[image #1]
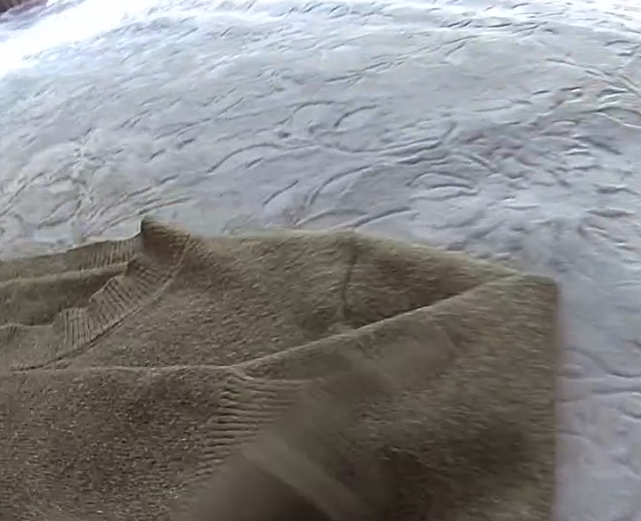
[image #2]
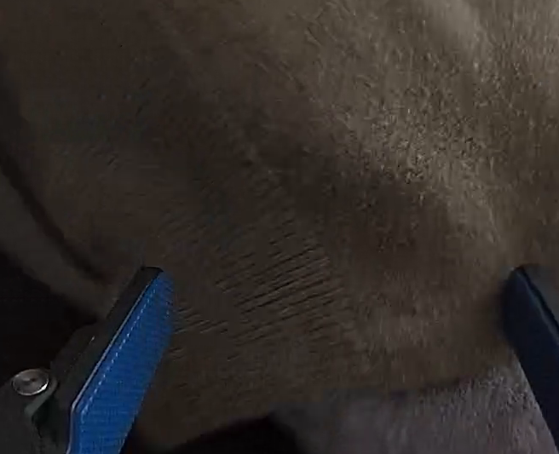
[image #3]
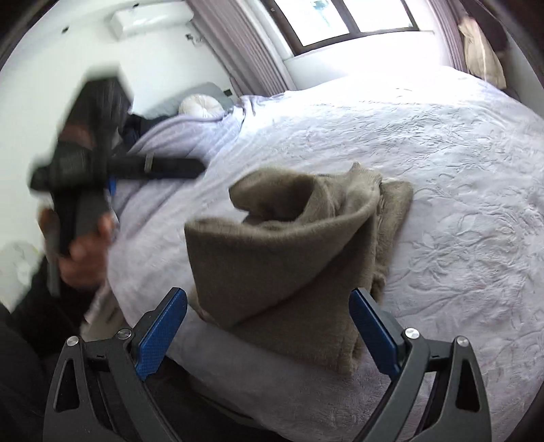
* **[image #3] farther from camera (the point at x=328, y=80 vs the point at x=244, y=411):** The point at x=328, y=80.
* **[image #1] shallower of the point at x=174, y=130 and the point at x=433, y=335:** The point at x=433, y=335.
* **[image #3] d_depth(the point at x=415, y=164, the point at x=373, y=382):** 5.3 inches.
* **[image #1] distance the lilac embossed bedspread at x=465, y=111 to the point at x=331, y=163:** 3.2 inches.
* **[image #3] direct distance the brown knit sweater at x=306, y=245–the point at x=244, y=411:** 7.2 inches.
